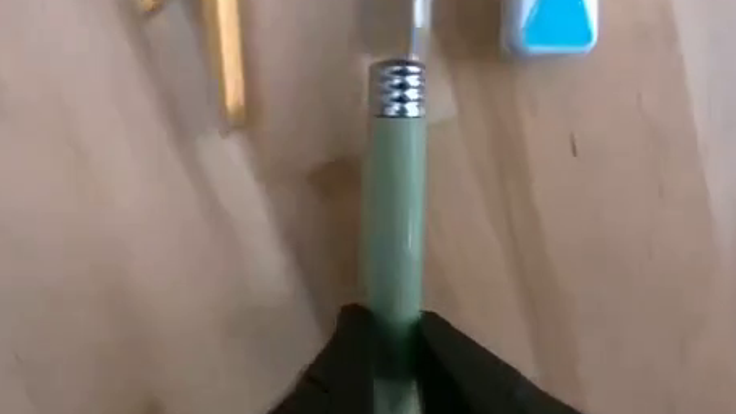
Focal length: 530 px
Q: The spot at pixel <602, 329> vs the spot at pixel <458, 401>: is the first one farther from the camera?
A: Yes.
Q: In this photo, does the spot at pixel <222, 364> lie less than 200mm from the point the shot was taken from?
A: Yes.
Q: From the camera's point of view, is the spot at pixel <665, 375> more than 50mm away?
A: Yes.
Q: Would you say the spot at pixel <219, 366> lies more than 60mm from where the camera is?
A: Yes.
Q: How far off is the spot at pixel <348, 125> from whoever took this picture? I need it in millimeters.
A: 104mm.
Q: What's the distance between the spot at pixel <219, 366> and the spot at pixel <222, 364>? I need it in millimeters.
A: 1mm.
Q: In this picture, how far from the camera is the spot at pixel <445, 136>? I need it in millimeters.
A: 104mm.
